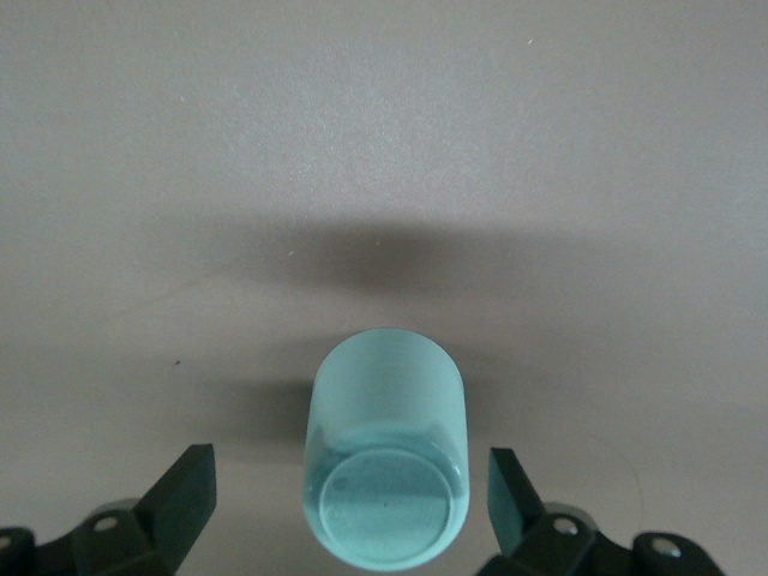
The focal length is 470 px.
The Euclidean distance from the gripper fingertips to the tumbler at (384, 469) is 0.8 inches.
